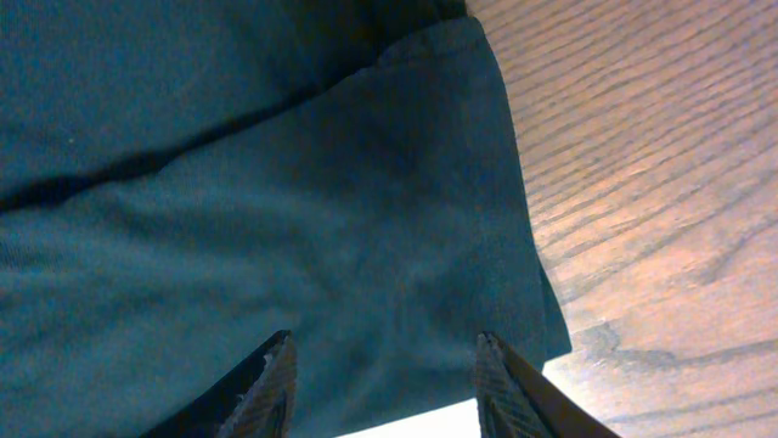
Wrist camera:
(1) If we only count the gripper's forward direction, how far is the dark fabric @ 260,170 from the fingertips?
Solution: 0.073 m along the approach axis.
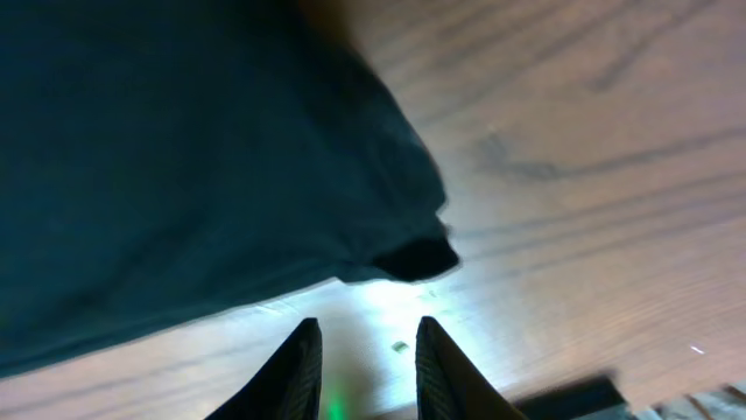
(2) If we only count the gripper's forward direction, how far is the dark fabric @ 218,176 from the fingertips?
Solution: 0.072 m along the approach axis.
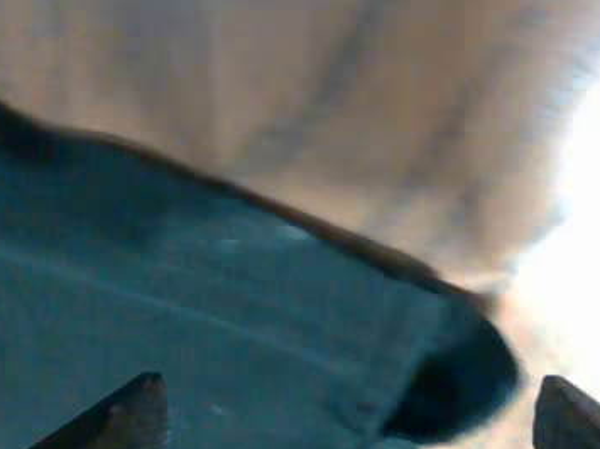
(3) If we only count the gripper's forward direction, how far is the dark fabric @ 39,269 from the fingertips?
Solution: 0.059 m along the approach axis.
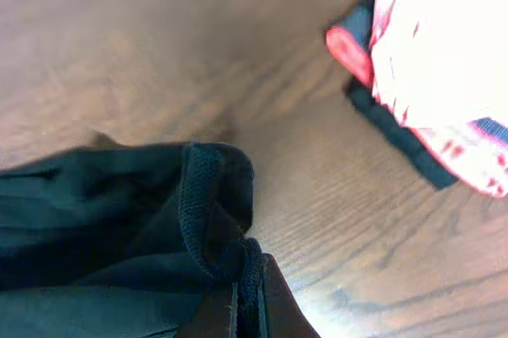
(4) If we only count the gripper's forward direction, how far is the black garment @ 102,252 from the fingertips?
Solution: 0.151 m along the approach axis.
